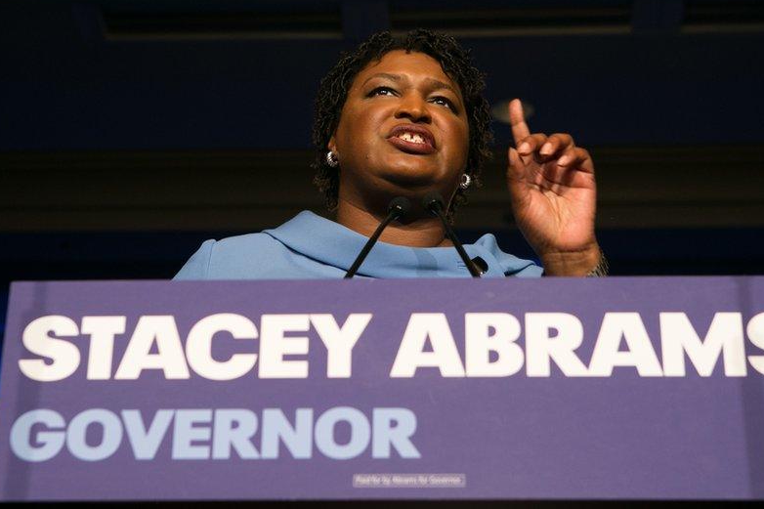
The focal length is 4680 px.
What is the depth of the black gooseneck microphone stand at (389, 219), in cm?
443.7
